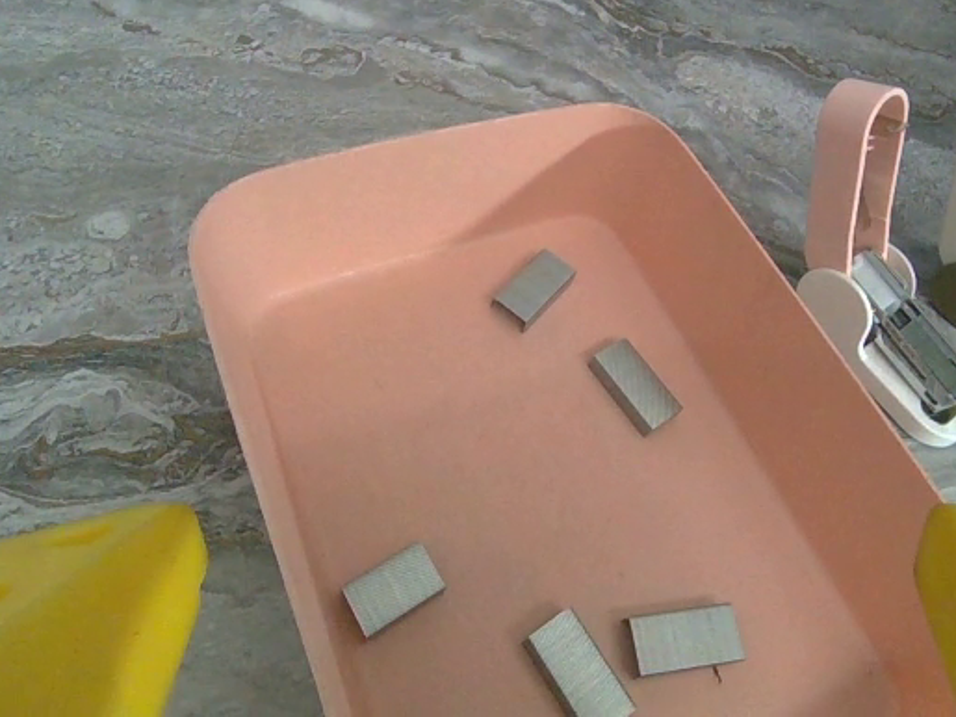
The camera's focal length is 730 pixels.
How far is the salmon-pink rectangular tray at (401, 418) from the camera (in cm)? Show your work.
Real size ≈ 14.0 cm
Edge pixels: (514, 117), (621, 677)
Size in pixels = √((621 - 514)² + (677 - 117)²) = 570 px
Distance = focal length · real size / size in pixels = 730 · 14.0 / 570 = 17.9 cm
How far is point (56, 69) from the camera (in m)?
0.226
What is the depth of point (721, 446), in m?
0.203
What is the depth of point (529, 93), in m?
0.268
